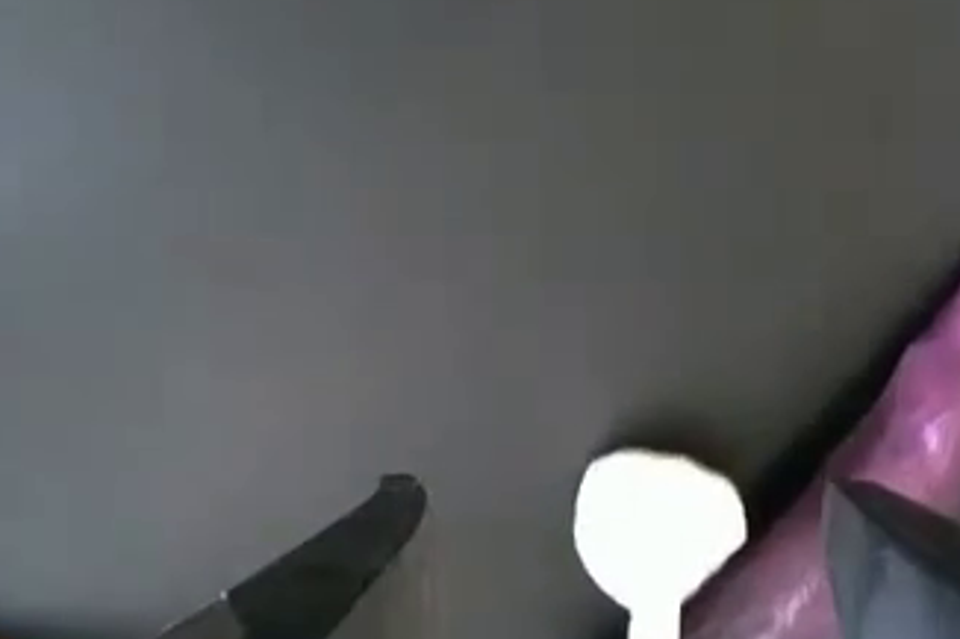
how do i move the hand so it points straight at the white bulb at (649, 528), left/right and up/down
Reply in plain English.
You'd go 1.2 cm right and 5.2 cm down.

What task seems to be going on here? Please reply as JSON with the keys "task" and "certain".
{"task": "a gripper is working near objects on a surface, possibly to pick one up", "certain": false}

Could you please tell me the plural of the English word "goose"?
Geese

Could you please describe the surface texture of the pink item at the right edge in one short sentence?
It looks smooth and glossy, with bright highlights.

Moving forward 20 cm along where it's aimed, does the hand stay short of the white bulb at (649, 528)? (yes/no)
no

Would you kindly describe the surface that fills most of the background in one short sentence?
It is a plain, dull grey surface.

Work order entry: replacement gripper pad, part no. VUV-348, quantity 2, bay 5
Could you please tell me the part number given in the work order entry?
VUV-348

